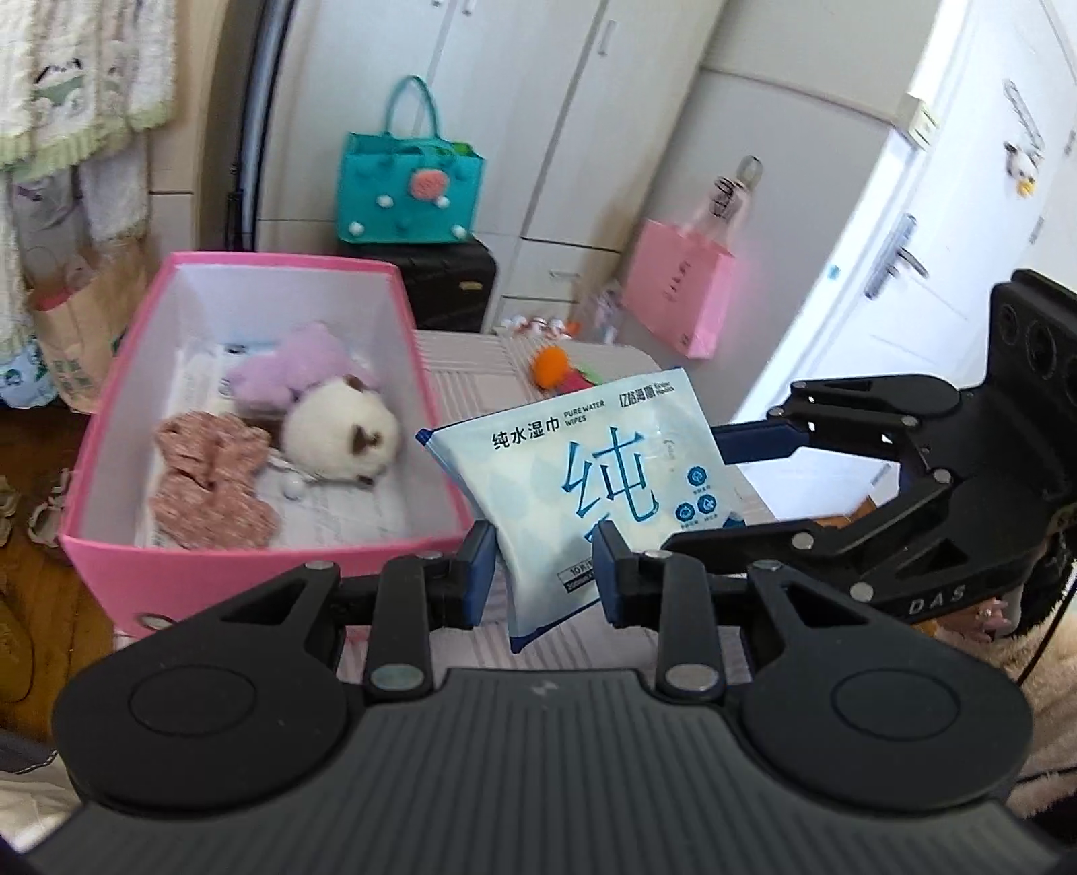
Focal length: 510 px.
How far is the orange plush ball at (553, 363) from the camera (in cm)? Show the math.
True size: about 4.5 cm
Endpoints: (535, 382), (565, 352)
Apparent size = sqrt((565 - 535)^2 + (382 - 352)^2) = 42 px
Depth = focal length * true size / apparent size = 510 * 4.5 / 42 = 54.6 cm
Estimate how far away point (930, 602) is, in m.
0.10
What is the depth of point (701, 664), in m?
0.06
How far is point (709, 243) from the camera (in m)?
1.08
